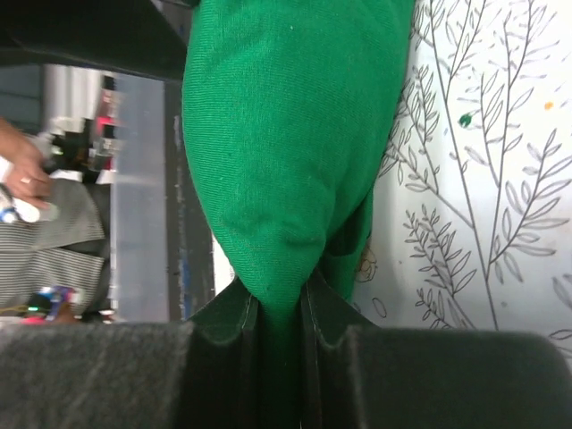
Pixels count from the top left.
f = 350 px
Operator: For the log: distance between the point at (492,275) and the fabric at (286,134)? In cm, please.
Robot: 7.1 centimeters
Operator: Which is at less depth: the point at (142,215) or the fabric at (286,134)?
Robot: The fabric at (286,134)
Operator: Compute the depth of the point at (507,273) in camera coordinates. In cm, please.
Robot: 9.6 centimeters
